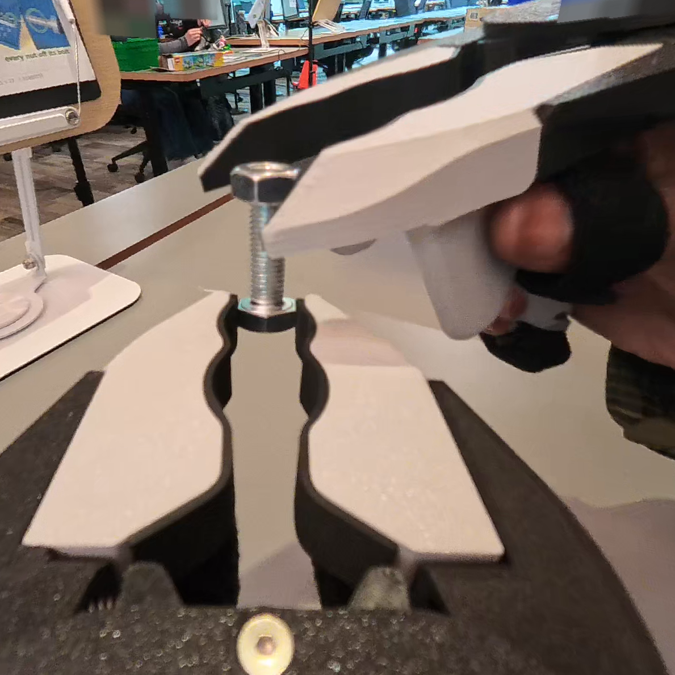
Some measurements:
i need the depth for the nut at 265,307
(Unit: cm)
12.4 cm.
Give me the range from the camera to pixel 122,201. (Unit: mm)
615 mm.
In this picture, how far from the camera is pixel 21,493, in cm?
6.3 cm.
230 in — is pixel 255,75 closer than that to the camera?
Yes.
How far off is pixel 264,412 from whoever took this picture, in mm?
301 mm.
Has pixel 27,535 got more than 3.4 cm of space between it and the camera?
Yes.
